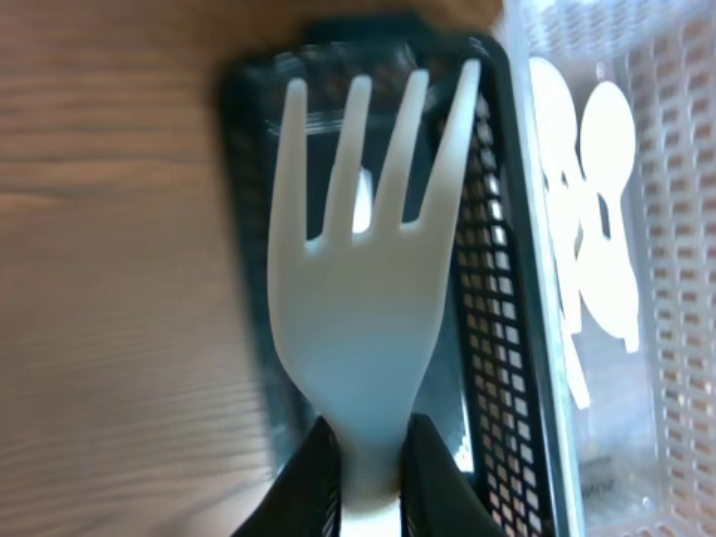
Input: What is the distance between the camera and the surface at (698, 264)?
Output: 29.6 cm
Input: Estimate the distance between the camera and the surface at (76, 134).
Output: 26.3 cm
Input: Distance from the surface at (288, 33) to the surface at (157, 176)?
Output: 10.9 cm
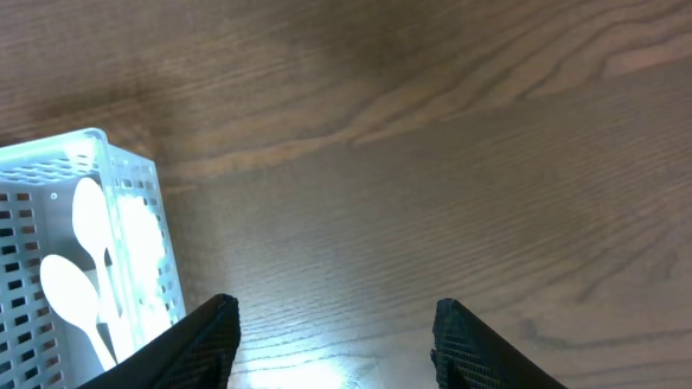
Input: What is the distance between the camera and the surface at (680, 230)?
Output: 33.5 cm
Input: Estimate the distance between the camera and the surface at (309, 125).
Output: 32.7 cm
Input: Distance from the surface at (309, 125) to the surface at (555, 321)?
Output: 26.7 cm
